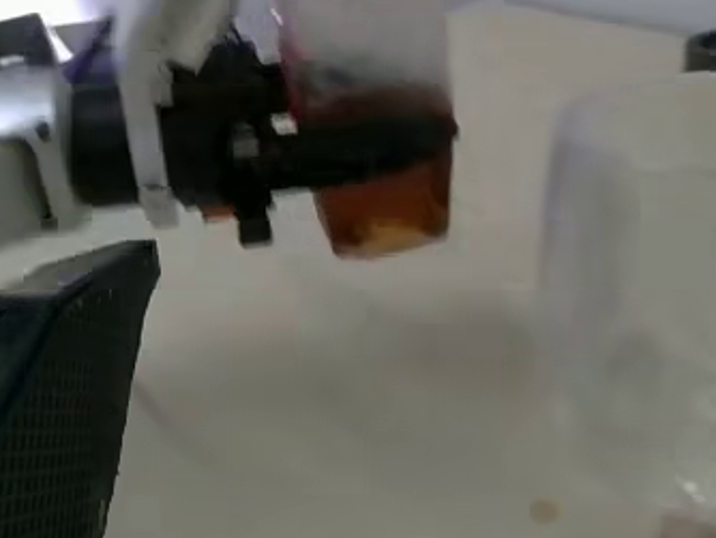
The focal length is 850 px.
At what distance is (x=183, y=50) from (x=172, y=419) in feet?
0.56

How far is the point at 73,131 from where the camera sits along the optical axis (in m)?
0.28

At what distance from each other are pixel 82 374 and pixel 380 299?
0.35 m

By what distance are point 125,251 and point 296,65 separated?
19.1 cm

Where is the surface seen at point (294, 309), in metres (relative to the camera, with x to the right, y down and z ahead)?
(-0.032, 0.020, 0.430)

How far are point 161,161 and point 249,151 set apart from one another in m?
0.03

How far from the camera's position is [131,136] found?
10.69 inches

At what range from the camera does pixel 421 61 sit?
281 millimetres

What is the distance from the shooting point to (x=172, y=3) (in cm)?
25.0

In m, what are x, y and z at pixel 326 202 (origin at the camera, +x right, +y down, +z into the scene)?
(-0.011, -0.024, 0.308)

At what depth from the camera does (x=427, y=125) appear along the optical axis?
0.29 metres

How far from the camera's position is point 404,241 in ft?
1.07

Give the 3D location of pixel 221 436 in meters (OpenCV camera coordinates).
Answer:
(-0.056, 0.069, 0.357)

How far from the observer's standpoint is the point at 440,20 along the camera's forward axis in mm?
279

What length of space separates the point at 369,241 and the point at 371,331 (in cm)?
9.3

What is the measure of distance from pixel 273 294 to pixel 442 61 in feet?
0.63

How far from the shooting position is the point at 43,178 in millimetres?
283

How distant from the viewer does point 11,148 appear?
27.5cm
